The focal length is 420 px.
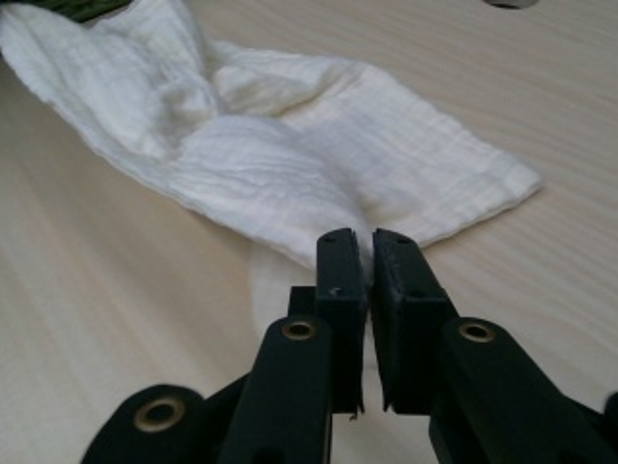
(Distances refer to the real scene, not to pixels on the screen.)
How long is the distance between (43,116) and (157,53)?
0.114 meters

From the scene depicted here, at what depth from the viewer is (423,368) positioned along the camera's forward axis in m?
0.074

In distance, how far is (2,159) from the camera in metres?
0.269

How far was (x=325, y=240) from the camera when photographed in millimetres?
98

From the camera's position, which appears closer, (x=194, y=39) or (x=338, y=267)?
(x=338, y=267)

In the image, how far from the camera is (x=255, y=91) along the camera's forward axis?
0.254m

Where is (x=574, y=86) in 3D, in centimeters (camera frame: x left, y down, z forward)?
(-17.3, -9.5, 26.6)

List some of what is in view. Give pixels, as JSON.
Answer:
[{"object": "fabric", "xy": [362, 240]}]

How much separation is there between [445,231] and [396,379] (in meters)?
0.146

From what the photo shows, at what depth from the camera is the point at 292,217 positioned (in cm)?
14.6

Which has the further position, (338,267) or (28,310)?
(28,310)

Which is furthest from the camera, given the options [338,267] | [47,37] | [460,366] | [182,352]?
[47,37]

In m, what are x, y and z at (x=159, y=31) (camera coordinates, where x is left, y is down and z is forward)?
(0.087, -0.117, 0.246)

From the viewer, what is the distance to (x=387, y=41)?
12.32 inches

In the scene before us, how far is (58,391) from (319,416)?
0.170 metres

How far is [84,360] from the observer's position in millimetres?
184

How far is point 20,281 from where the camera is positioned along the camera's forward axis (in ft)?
0.696

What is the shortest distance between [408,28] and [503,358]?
12.54 inches
